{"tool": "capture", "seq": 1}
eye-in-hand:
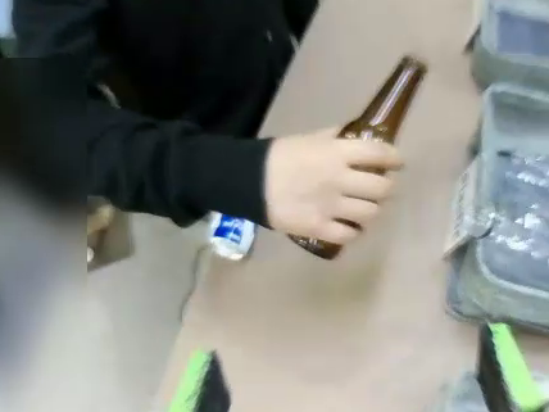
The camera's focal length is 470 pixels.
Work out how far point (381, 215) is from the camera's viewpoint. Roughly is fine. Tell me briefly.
Roughly 593 mm from the viewpoint.
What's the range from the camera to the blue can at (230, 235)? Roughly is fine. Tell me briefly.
Roughly 571 mm from the viewpoint.
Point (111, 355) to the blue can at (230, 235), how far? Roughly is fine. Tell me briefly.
About 1202 mm apart.
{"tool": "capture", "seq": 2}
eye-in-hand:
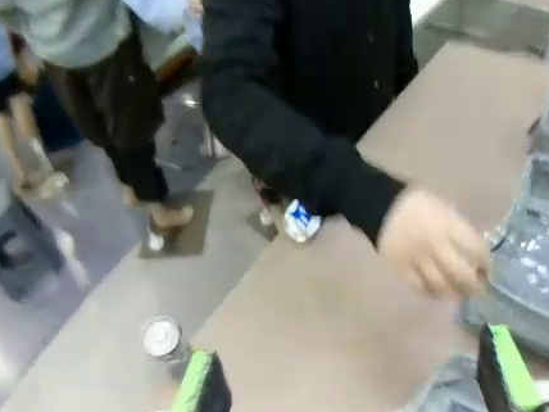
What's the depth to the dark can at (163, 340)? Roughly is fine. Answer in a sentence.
I'd say 534 mm.
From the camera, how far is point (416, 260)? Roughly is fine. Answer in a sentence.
I'd say 442 mm.
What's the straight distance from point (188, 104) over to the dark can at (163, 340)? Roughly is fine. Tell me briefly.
About 2171 mm.
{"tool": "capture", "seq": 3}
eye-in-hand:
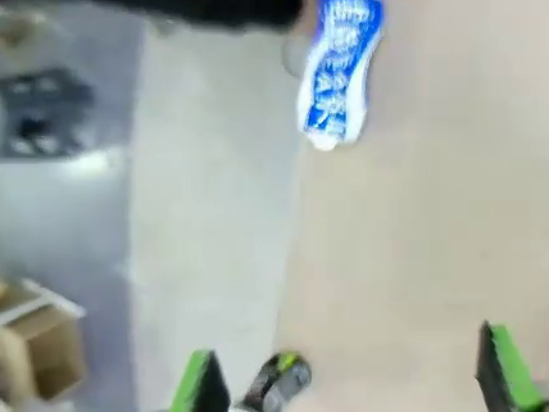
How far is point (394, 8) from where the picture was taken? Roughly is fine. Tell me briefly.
Maybe 381 mm.
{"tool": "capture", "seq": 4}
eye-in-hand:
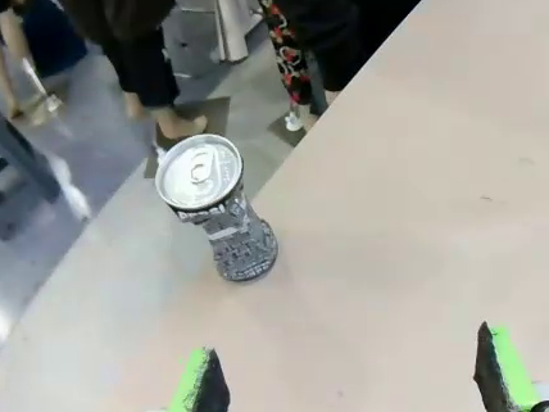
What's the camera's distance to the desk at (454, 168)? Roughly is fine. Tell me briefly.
Looks like 368 mm.
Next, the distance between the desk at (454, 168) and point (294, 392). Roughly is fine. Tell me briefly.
Around 221 mm, point to point.
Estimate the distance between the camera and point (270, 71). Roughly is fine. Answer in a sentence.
The camera is 1910 mm from point (270, 71).
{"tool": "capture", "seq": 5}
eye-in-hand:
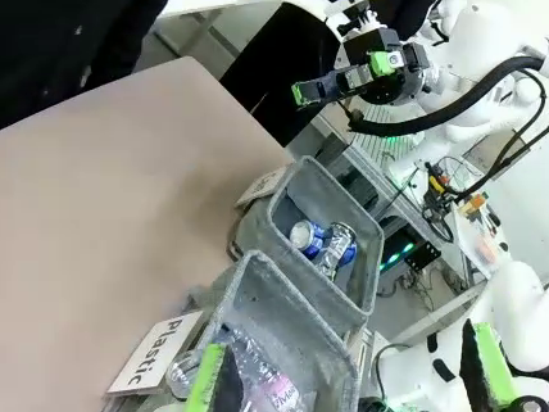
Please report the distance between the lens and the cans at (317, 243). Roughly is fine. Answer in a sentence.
I'd say 763 mm.
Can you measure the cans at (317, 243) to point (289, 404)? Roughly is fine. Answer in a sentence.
The distance is about 324 mm.
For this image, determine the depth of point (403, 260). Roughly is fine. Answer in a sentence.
Point (403, 260) sits about 1994 mm away.
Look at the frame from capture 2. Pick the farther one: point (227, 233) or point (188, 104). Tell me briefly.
Point (188, 104).
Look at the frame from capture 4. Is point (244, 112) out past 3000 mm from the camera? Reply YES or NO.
NO
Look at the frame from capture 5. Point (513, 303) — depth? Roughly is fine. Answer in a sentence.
It's 757 mm away.
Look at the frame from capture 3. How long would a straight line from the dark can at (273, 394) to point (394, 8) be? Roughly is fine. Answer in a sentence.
That's roughly 381 mm.
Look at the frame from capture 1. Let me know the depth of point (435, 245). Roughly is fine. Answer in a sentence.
The depth is 555 mm.
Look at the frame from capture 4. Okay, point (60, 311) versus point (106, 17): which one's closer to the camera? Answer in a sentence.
Point (106, 17) is closest.
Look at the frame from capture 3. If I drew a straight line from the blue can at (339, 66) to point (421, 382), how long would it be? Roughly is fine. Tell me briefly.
Looks like 312 mm.
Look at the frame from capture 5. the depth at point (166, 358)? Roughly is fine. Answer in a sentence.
The camera is 403 mm from point (166, 358).
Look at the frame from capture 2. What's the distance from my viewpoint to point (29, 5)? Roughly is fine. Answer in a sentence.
The depth is 1111 mm.
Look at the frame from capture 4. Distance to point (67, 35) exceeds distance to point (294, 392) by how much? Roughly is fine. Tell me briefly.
About 1912 mm.
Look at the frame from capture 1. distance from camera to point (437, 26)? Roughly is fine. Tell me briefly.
775 mm.
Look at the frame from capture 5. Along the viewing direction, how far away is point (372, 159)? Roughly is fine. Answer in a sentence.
It's 1877 mm away.
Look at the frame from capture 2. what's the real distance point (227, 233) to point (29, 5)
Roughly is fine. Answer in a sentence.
It's about 1199 mm.
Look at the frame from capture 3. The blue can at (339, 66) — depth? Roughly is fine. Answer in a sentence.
It's 372 mm away.
